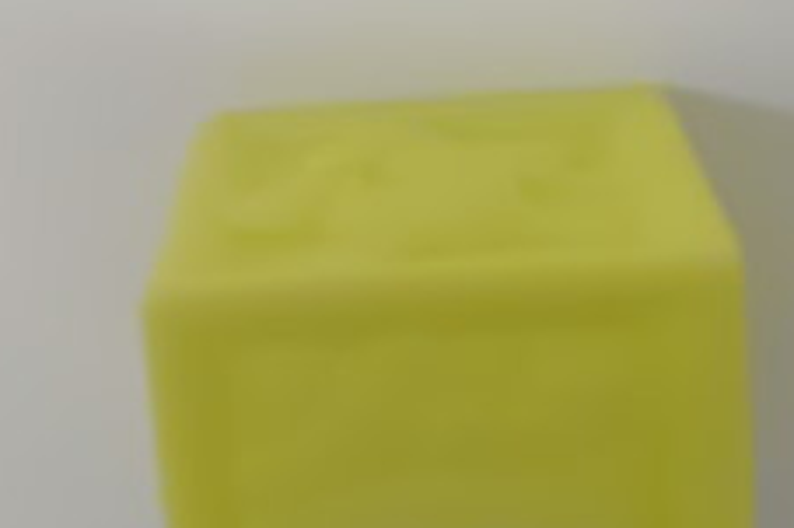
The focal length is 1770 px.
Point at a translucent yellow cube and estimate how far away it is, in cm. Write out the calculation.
Pixel: (449, 407)
Endpoints: (163, 469), (746, 433)
Apparent size = √((746 − 163)² + (469 − 433)²) = 584 px
Real size ≈ 5.2 cm
Distance from the camera = focal length × real size ÷ apparent size = 1770 × 5.2 ÷ 584 = 15.8 cm
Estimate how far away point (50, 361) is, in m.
0.213
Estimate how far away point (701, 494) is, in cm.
16.1
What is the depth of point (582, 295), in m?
0.157
